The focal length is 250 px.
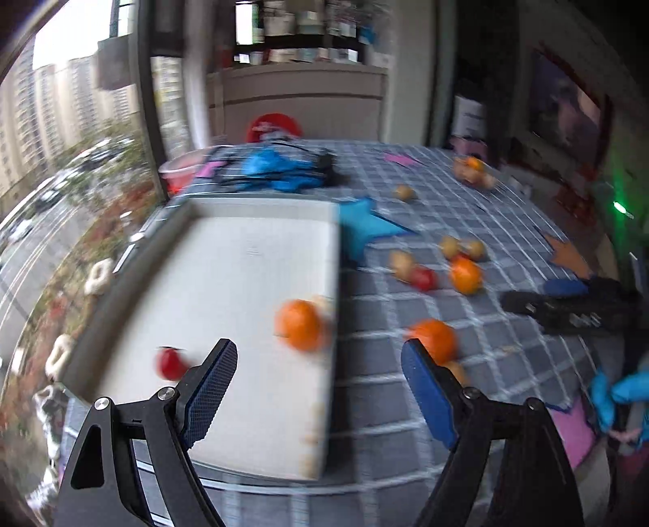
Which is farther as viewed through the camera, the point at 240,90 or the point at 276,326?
the point at 240,90

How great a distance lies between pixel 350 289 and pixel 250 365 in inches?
4.52

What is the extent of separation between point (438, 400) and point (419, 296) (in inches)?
6.63

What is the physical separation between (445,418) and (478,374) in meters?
0.14

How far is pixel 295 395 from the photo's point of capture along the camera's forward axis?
158mm

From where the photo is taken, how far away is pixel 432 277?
8.74 inches

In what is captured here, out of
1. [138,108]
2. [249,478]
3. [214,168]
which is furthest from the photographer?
[138,108]

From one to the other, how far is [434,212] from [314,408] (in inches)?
12.82

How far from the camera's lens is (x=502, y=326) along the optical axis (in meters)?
0.20

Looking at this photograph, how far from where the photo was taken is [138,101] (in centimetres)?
74.6

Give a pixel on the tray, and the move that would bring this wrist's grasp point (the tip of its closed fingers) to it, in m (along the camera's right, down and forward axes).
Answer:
(227, 284), offset (-0.087, -0.027, 0.100)

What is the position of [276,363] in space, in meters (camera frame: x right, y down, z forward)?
(-0.031, 0.064, 0.175)

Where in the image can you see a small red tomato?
(170, 363)

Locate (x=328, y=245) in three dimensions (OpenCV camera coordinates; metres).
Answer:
(0.011, -0.035, 0.276)

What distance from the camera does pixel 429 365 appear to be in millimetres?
86

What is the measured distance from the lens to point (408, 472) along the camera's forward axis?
11.7cm

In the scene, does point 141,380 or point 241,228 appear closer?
point 141,380

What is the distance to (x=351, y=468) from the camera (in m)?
0.12

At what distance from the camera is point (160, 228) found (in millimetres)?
250
